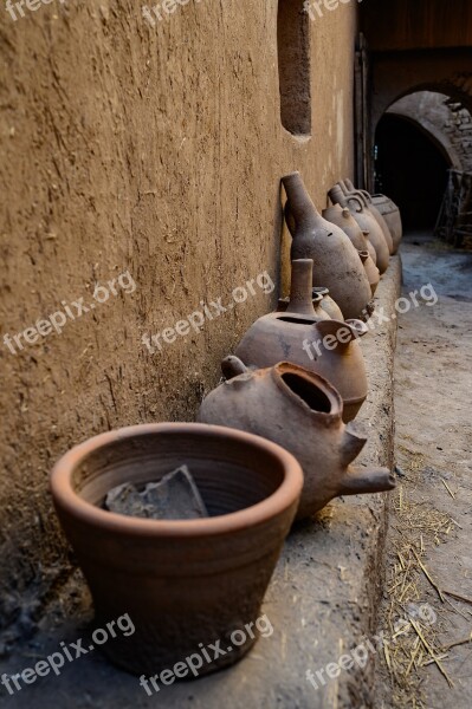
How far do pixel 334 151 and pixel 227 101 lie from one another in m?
4.00

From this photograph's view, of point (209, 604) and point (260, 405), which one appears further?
point (260, 405)

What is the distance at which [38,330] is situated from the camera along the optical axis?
4.70 feet

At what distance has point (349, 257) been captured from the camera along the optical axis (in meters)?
3.90

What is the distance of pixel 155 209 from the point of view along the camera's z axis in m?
2.04

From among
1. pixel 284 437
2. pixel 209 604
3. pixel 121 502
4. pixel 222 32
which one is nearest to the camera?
pixel 209 604

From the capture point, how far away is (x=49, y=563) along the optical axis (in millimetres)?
1510

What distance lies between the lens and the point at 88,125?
159 centimetres

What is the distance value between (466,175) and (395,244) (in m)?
5.94

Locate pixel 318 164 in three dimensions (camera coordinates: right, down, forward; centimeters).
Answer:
(64, -147, 542)

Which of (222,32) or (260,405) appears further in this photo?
(222,32)

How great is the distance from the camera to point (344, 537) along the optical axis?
182 cm

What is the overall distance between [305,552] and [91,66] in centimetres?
126

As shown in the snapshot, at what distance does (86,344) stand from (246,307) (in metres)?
1.56

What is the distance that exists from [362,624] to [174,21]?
177 cm

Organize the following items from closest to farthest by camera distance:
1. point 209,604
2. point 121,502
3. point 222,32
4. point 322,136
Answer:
1. point 209,604
2. point 121,502
3. point 222,32
4. point 322,136

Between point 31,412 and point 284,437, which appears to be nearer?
point 31,412

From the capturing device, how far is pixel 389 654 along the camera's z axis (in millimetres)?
2066

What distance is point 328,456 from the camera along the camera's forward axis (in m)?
1.73

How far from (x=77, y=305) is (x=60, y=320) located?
80 mm

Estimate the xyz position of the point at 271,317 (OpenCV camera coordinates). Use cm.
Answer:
(12, -13, 244)

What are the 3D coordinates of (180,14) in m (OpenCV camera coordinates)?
(-0.17, -1.05, 2.17)

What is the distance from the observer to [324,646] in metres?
1.38
